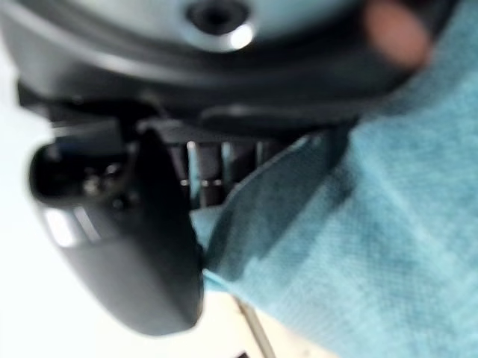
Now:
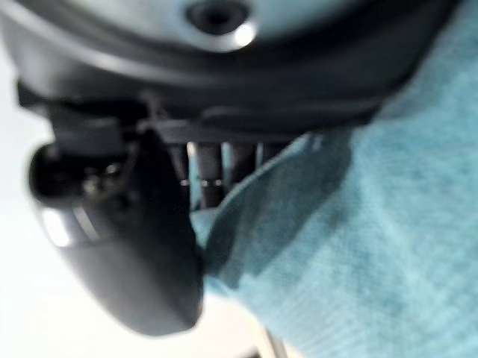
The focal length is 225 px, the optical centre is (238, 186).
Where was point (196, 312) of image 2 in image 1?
on the gripper
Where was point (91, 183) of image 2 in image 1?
on the gripper
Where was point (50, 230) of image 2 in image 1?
on the gripper
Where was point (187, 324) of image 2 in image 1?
on the gripper
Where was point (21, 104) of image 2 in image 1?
on the gripper
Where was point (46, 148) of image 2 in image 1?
on the gripper
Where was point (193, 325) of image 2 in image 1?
on the gripper
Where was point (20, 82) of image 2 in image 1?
on the gripper
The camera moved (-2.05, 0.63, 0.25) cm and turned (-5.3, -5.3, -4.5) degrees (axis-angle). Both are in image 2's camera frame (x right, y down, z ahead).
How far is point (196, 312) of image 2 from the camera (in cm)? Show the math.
In image 1: it moves with the camera, so can't triangulate
Depth: about 9.2 cm
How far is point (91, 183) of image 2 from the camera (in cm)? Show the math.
In image 1: it moves with the camera, so can't triangulate
Depth: about 5.9 cm
